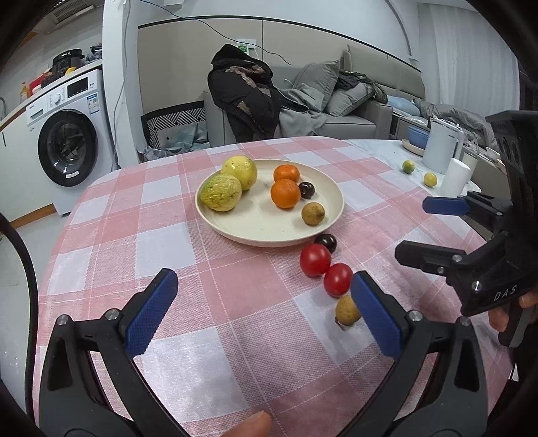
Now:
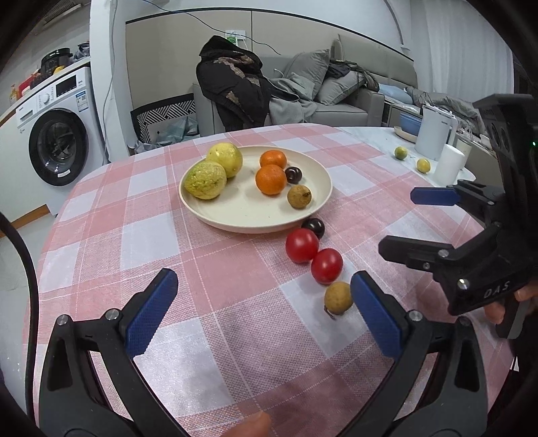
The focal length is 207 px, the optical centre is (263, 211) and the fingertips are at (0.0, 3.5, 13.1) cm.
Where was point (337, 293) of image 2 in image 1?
[348, 305]
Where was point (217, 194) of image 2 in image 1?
[232, 206]
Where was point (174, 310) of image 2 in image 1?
[191, 319]
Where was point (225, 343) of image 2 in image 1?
[241, 351]
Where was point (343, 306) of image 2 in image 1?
[354, 318]
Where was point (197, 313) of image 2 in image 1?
[213, 323]
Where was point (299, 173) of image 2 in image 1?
[312, 189]
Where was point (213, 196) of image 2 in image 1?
[228, 208]
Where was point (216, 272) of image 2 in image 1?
[231, 284]
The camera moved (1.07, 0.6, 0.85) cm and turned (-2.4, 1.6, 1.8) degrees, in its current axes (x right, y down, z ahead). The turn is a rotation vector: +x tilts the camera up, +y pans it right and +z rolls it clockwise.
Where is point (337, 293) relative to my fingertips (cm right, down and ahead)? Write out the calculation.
Same point in image 1: (348, 305)
Lens distortion: too large to triangulate
Estimated depth ≈ 14.2 cm
Right of the camera ≈ 5.6 cm
Down from the camera ≈ 6.3 cm
Offset = (right, down, depth) - fingertips = (5.6, 6.3, 14.2) - (0.0, 3.5, 13.1) = (5.6, 2.8, 1.1) cm
Would the fingertips close on that exact spot? no
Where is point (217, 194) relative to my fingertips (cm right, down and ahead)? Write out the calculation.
Same point in image 1: (232, 206)
Lens distortion: small
Without the rotation = (232, 206) rotated by (2.4, -1.6, -1.8) degrees = (226, 198)
Parallax in x = 226 - 217 = 9 px, too small to triangulate
Estimated depth ≈ 25.6 cm
Right of the camera ≈ -5.9 cm
Down from the camera ≈ -2.1 cm
Offset = (right, down, depth) - fingertips = (-5.9, -2.1, 25.6) - (0.0, 3.5, 13.1) = (-5.9, -5.6, 12.5) cm
Would the fingertips close on that exact spot? no
